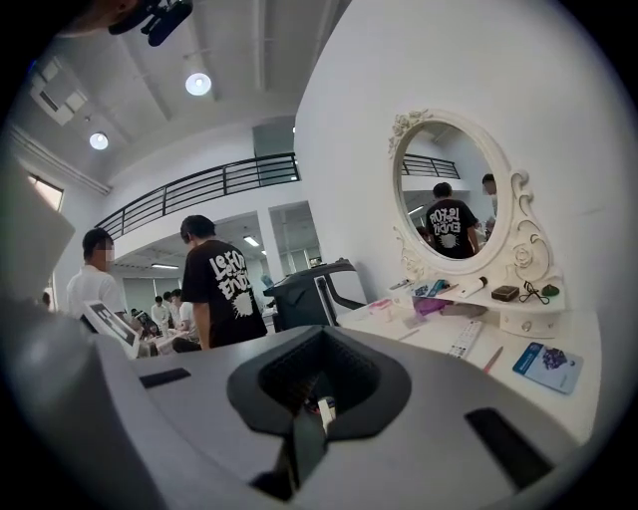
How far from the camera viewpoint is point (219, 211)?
2.349 metres

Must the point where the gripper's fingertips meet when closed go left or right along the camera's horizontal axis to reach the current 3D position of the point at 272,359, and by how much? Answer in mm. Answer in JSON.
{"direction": "left", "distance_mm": 18}

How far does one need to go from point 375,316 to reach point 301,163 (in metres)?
2.730

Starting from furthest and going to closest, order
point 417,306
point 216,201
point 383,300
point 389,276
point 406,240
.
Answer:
point 216,201, point 389,276, point 383,300, point 406,240, point 417,306

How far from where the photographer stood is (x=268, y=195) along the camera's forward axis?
256.5 cm

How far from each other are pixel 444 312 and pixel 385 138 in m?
0.853

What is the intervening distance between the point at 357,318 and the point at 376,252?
1.622ft

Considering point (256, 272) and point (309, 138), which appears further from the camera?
point (256, 272)

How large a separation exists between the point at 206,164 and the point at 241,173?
91.4cm

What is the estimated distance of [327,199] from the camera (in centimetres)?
171.0

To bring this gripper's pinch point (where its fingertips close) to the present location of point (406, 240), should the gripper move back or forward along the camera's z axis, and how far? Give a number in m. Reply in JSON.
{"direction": "forward", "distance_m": 0.589}

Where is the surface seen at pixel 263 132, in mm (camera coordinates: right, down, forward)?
(-1489, -3039, 3050)

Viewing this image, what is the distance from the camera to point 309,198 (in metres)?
2.523

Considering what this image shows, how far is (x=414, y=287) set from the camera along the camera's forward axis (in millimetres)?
605

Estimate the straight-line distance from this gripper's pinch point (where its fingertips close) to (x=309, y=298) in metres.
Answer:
0.882

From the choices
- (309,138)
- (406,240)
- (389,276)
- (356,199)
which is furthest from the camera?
(309,138)

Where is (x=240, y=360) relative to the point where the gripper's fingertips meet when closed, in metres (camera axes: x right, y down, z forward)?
(-0.033, -0.001, -0.047)

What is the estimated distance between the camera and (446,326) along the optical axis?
39.2cm

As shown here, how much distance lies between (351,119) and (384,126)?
0.370 meters

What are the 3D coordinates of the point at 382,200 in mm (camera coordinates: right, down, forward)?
(347, -311, 824)

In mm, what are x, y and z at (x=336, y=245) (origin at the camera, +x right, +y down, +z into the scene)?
(163, -98, 1800)

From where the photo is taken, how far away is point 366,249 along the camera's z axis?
3.730ft

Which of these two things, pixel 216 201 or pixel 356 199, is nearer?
pixel 356 199

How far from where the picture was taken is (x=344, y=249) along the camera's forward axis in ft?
5.218

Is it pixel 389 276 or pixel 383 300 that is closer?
pixel 383 300

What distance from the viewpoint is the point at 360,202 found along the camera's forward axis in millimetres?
1061

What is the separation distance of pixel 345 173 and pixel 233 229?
10.375 ft
